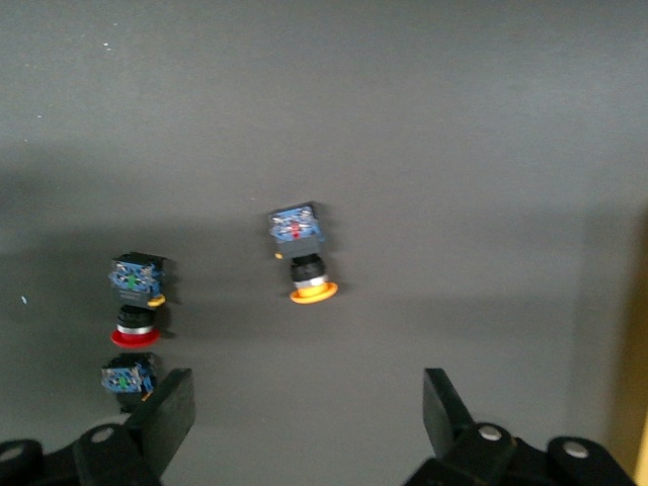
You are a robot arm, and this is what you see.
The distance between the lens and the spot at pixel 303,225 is 31 centimeters.
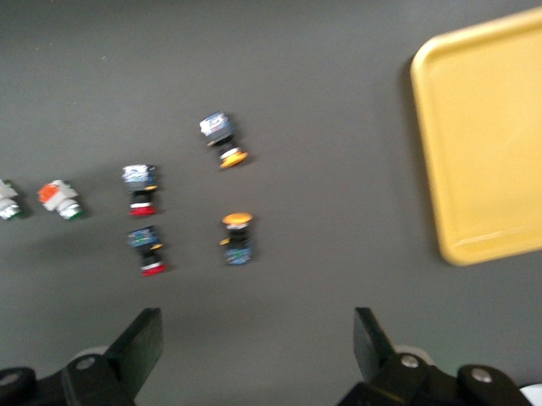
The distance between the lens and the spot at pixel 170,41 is 49 centimeters.
